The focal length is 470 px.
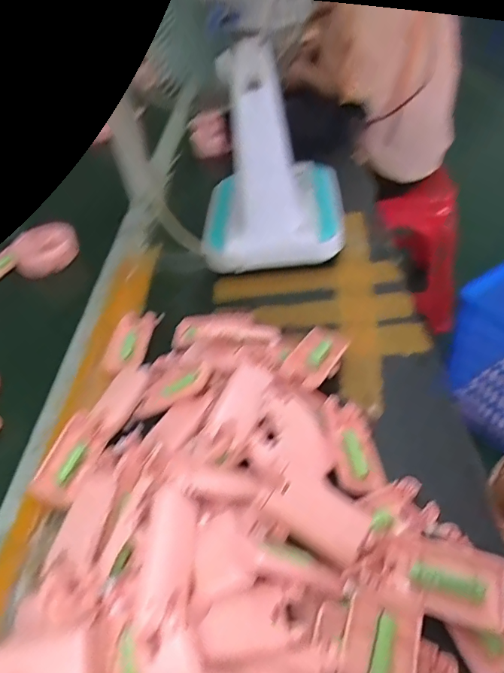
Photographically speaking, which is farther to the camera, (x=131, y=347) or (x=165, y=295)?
(x=165, y=295)

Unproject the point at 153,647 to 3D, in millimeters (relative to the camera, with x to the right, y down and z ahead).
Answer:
(-62, 197, 295)

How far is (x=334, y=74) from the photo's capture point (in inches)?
41.83

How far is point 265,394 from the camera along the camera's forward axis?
43.3 cm

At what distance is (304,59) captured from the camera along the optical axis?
114.2 centimetres

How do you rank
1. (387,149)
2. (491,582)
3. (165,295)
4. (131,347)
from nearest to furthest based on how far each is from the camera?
(491,582) → (131,347) → (165,295) → (387,149)

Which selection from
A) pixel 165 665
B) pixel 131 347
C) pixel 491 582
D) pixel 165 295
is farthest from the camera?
pixel 165 295

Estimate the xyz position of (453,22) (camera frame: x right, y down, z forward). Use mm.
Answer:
(451, -703, 1042)

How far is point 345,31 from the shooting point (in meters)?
0.955

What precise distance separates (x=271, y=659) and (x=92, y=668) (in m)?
0.118

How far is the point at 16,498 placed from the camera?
442 mm

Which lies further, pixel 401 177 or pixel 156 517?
pixel 401 177

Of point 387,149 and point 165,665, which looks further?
point 387,149

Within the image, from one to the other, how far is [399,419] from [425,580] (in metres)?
0.292

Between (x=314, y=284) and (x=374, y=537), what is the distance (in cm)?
37.3

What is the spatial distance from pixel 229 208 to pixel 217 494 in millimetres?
389

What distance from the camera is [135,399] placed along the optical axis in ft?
1.667

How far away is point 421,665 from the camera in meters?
0.314

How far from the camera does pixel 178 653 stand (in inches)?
11.61

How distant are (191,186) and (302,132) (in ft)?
1.088

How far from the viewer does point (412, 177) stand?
1.215 metres

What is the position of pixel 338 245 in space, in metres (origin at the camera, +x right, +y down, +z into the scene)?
(0.118, -0.123, 0.633)

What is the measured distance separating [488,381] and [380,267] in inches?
23.56
